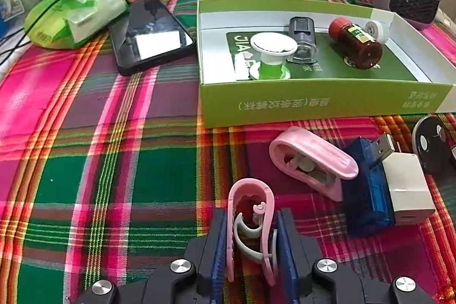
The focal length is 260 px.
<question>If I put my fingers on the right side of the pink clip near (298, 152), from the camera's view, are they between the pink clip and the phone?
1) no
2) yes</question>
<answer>1) no</answer>
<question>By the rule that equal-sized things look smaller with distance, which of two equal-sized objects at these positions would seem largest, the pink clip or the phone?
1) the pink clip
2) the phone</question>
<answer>1) the pink clip</answer>
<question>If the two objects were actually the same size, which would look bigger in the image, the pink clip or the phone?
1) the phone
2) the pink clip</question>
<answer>2) the pink clip</answer>
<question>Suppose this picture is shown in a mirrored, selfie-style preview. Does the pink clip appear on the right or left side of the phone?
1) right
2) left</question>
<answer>2) left</answer>
